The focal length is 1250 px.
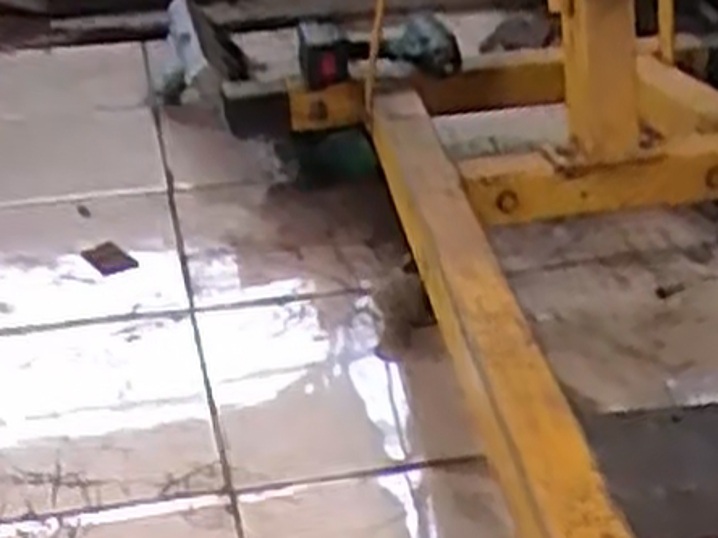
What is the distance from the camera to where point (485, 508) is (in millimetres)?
1271

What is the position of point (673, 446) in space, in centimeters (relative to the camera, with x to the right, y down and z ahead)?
(31.1, 17.6, 122.9)

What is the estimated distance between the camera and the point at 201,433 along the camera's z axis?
1.367 meters

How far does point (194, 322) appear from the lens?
1.546 m

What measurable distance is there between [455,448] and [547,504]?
1.180ft

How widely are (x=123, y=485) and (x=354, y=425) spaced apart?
0.246 m

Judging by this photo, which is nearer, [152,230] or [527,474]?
[527,474]

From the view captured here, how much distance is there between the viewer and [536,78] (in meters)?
1.776

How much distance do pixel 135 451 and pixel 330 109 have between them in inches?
23.59

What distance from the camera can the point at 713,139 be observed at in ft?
5.088

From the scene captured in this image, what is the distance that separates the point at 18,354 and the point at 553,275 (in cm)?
70.1

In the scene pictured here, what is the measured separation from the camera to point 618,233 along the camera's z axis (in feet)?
5.407

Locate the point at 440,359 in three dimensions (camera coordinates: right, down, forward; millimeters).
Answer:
(95, 106, 1458)

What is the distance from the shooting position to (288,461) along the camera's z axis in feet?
4.295

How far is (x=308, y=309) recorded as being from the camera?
153.9 centimetres

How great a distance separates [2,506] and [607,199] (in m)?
0.830

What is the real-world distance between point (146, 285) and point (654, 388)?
610mm

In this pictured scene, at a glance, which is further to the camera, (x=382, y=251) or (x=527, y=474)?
(x=382, y=251)

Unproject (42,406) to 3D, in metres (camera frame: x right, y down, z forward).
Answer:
(-0.376, 0.164, 1.484)

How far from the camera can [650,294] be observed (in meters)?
1.589
